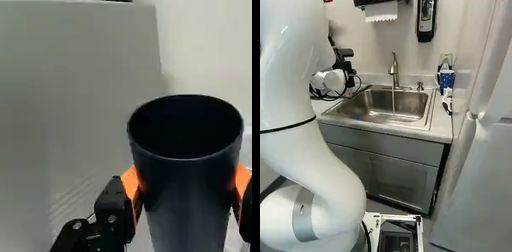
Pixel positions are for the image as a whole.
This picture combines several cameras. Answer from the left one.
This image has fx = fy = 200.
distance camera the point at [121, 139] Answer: Approx. 35.1 cm
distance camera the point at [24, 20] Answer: Approx. 23.6 cm
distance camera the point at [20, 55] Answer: Approx. 24.0 cm
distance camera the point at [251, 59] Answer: Approx. 33.1 cm
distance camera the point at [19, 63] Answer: Approx. 24.0 cm
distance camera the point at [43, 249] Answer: Approx. 30.1 cm
